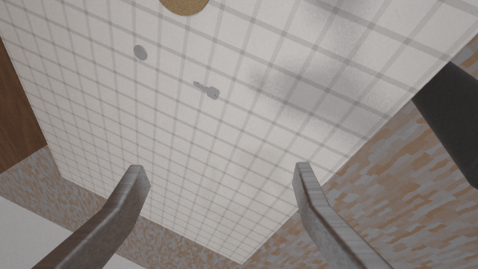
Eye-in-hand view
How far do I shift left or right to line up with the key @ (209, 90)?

left by 1.4 in

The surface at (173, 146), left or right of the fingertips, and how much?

left by 4.9 in

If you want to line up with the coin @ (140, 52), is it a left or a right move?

left

